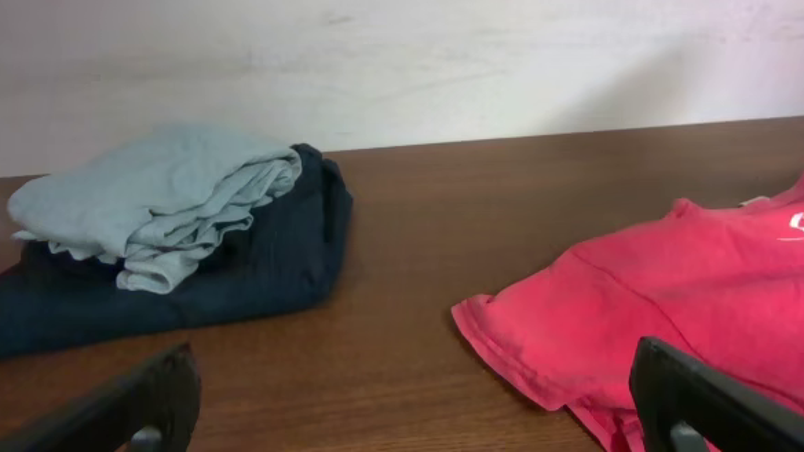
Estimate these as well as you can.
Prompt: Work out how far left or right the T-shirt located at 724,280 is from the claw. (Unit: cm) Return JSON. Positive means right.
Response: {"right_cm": 22.8}

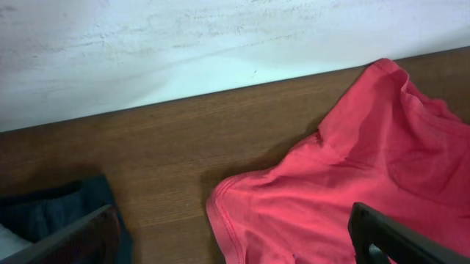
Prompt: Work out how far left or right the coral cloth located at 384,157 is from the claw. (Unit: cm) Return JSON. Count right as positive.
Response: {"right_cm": 18.2}

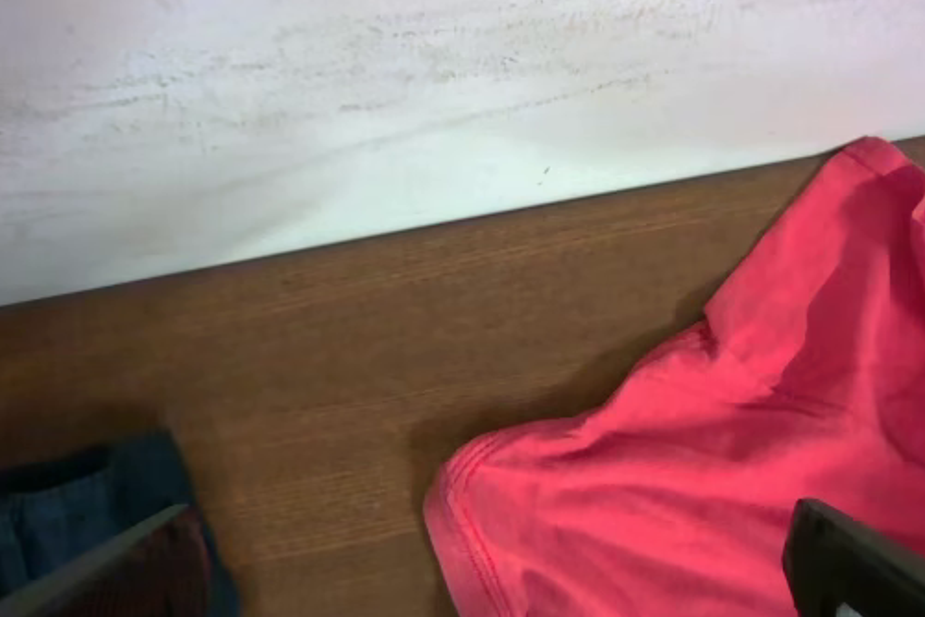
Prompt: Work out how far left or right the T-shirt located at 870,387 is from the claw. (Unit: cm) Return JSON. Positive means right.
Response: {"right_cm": 18.0}

